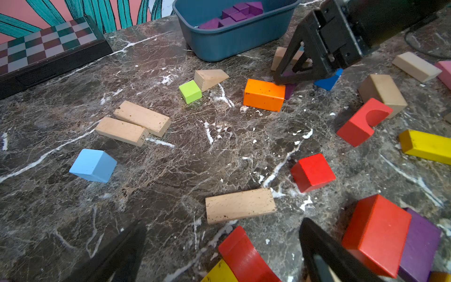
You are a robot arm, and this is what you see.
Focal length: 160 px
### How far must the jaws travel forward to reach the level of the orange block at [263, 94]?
About 17.4 cm.

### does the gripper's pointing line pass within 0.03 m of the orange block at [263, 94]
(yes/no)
No.

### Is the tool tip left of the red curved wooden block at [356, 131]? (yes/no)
Yes.

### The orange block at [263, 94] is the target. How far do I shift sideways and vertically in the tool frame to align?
6.3 cm to the right and 3.4 cm up.

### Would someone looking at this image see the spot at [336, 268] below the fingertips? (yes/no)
Yes.

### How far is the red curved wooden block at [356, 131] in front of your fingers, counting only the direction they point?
About 12.2 cm.

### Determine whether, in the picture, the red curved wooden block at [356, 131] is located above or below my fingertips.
Above.

